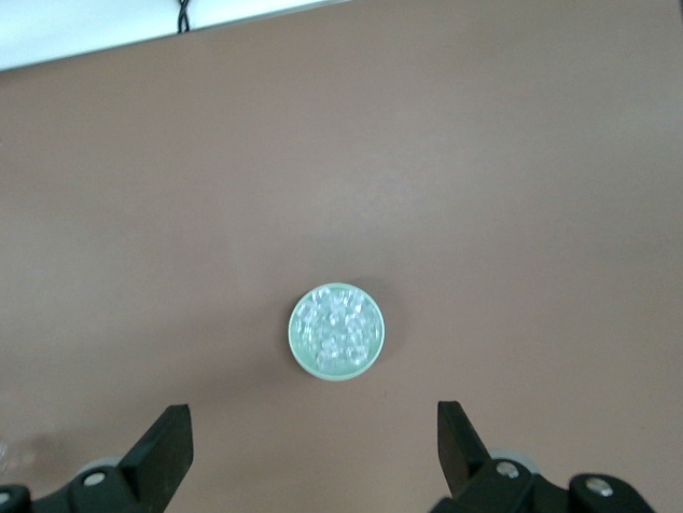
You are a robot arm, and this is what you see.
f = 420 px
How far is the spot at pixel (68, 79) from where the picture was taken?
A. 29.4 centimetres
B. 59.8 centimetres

B. 59.8 centimetres

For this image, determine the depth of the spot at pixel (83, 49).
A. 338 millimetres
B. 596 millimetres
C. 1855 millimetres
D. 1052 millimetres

B. 596 millimetres

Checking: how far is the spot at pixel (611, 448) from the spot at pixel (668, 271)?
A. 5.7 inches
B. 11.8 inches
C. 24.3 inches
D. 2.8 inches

B. 11.8 inches

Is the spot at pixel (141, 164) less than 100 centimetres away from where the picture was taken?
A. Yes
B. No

A. Yes

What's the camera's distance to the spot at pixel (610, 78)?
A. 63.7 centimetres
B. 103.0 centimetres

A. 63.7 centimetres

